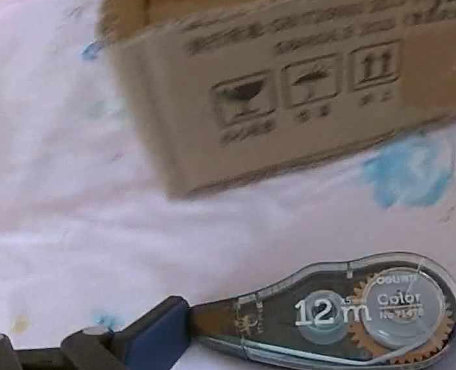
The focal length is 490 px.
the correction tape dispenser at <333, 325> observed depth	134 millimeters
the open cardboard box at <398, 59> distance from lens	159 millimeters
camera-to-surface at <153, 255> distance	177 millimeters
lens-to-surface at <44, 64> distance	272 millimeters
